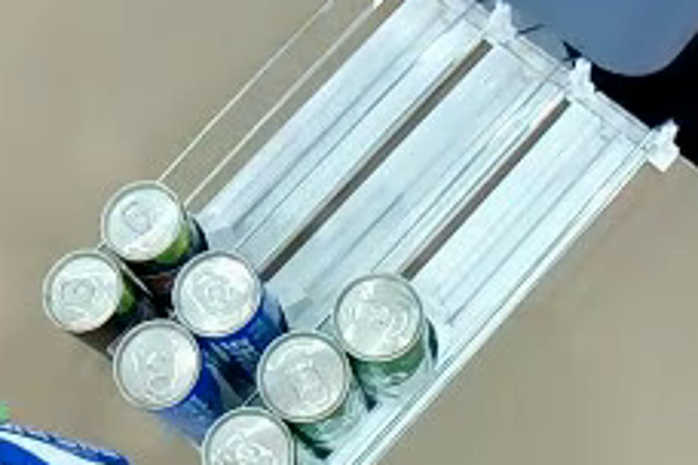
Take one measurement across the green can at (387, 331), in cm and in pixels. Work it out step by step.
Physical size ≈ 4.7 cm
Edges: (348, 351), (425, 313)
Size in the image = √((425 − 348)² + (351 − 313)²) = 86 px
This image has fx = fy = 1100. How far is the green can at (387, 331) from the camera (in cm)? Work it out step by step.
Distance from the camera = focal length × physical size / size in the image = 1100 × 4.7 / 86 = 60.1 cm
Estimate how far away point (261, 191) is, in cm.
79.0
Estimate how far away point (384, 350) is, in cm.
60.3
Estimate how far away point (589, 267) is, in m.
0.741
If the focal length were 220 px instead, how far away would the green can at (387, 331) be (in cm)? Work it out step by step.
Distance from the camera = focal length × physical size / size in the image = 220 × 4.7 / 86 = 12.0 cm
